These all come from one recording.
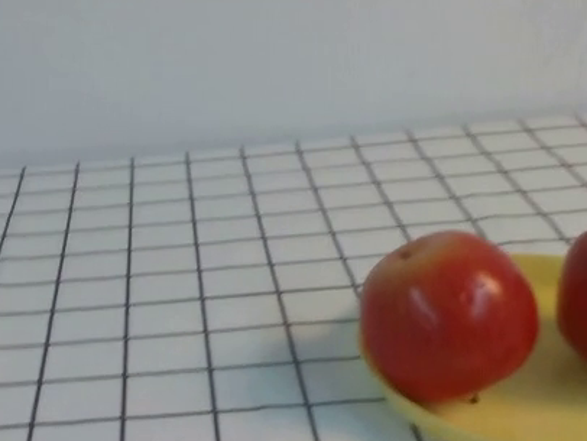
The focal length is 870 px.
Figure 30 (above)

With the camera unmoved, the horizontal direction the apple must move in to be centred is left.
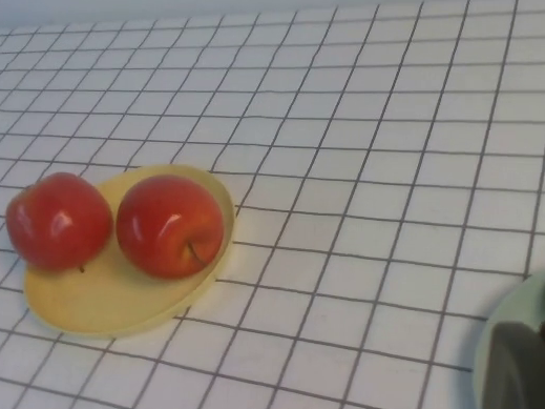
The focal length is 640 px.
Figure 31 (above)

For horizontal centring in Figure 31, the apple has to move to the right.
